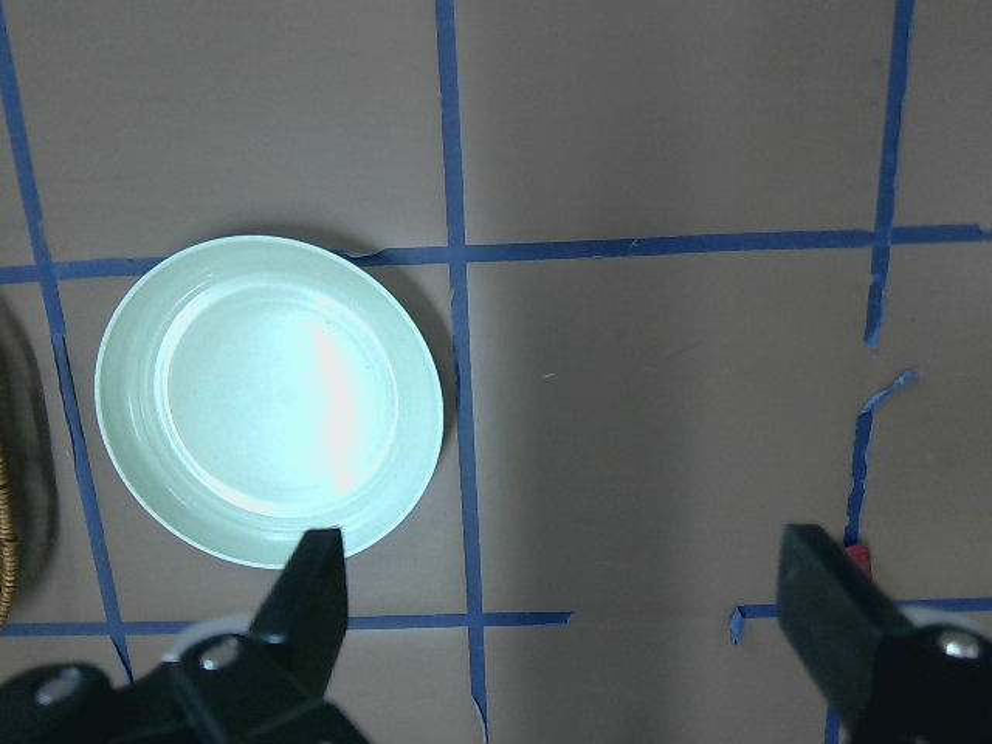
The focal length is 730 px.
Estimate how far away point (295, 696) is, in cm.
8.8
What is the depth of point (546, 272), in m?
0.410
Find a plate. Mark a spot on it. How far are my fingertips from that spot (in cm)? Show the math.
Where the fingertips would meet: pixel (560, 545), depth ~ 15.9 cm
Plate: pixel (270, 406), depth ~ 42.9 cm
Ahead = object depth - fingertip depth = 42.9 - 15.9 = 27.0 cm
Right of the fingertips ~ -15.2 cm
Down from the fingertips ~ -1.6 cm
Distance = sqrt(ahead**2 + right**2 + down**2) = sqrt(27.0**2 + (-15.2)**2 + (-1.6)**2) = 31.0 cm
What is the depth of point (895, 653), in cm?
10.6
